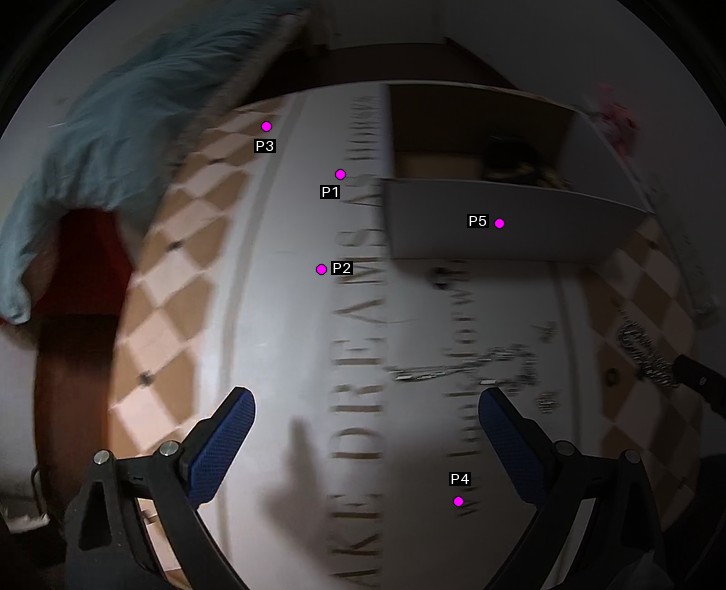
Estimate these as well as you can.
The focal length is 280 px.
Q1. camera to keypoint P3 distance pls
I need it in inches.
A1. 10

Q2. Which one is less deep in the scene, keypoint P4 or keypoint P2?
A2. keypoint P4

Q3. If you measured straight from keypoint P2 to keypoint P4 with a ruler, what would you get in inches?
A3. 7

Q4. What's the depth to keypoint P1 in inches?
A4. 8

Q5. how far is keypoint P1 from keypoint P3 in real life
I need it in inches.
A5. 6

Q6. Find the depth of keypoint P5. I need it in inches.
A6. 5

